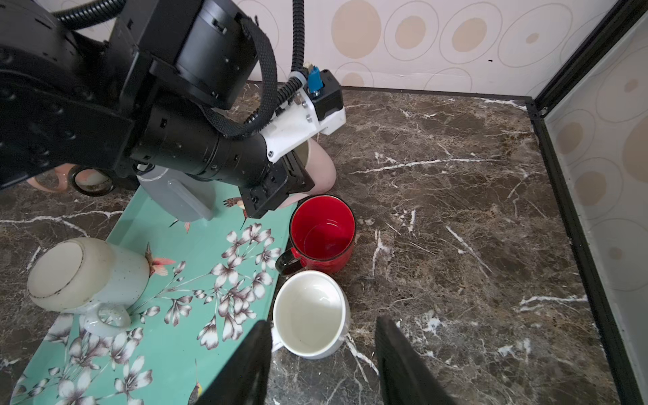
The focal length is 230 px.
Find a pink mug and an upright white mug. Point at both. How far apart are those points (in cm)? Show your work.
Pink mug: pixel (321, 164), depth ~ 35.0 cm
Upright white mug: pixel (307, 313), depth ~ 25.8 cm
Offset across the image ~ 17.2 cm
Depth offset = 35.0 - 25.8 = 9.2 cm
Straight-line distance = sqrt(offset across the image**2 + depth offset**2) = sqrt(17.2**2 + 9.2**2) = 19.5 cm
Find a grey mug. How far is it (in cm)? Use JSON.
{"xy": [179, 196], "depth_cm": 34.4}
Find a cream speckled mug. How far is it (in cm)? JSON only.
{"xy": [88, 274], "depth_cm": 28.0}
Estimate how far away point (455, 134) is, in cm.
45.5
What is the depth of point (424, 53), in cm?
48.7
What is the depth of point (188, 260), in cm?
37.0
